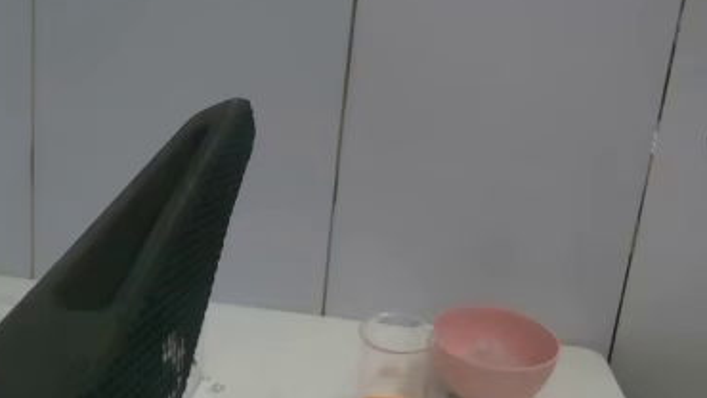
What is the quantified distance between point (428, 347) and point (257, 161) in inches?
13.01

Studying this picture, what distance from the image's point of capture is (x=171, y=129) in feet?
2.740

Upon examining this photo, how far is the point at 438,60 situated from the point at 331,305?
362 mm

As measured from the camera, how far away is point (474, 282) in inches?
33.00

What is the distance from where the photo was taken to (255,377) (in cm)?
72.9

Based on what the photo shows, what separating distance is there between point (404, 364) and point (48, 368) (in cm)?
58.4

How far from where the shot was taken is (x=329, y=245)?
85.0cm

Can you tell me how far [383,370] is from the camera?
2.104 feet

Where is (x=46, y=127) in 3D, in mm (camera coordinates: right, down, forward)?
(-397, -96, 858)

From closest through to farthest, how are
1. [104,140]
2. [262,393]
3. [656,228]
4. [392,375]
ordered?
[392,375] → [262,393] → [656,228] → [104,140]

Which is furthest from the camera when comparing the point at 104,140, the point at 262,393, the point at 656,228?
the point at 104,140

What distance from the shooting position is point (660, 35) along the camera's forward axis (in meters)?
0.720

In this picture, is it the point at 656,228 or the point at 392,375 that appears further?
the point at 656,228

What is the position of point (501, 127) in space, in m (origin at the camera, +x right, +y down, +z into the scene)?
(0.191, -0.092, 0.777)

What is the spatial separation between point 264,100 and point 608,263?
0.504 metres

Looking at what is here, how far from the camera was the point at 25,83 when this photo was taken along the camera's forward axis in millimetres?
846

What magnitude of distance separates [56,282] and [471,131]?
73.3 centimetres

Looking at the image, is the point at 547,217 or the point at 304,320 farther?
the point at 304,320

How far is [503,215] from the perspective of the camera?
808mm

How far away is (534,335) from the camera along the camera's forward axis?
74.0cm

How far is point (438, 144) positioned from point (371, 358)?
288mm

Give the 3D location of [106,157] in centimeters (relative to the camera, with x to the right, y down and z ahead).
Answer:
(-32.2, -5.6, 85.8)

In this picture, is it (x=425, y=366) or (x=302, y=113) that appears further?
(x=302, y=113)
